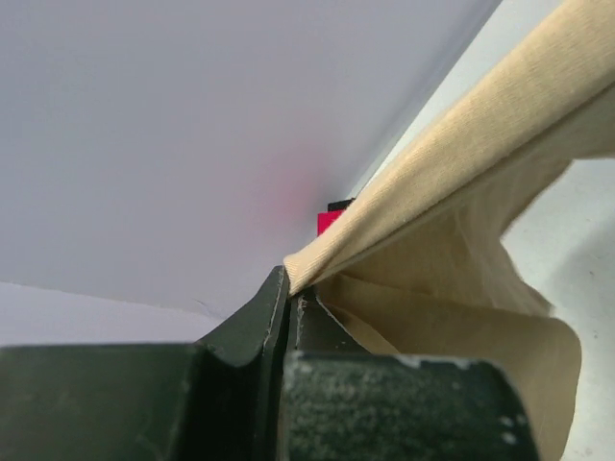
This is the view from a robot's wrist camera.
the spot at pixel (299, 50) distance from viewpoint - 609 millimeters
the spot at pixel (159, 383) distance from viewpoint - 31 millimeters
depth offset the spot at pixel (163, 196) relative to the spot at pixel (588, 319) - 127 millimeters
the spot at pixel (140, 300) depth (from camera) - 726 millimeters
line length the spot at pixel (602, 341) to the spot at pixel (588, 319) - 30 millimeters
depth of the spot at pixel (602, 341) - 487 millimeters
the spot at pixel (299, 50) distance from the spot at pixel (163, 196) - 327 millimeters
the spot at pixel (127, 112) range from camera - 530 millimeters
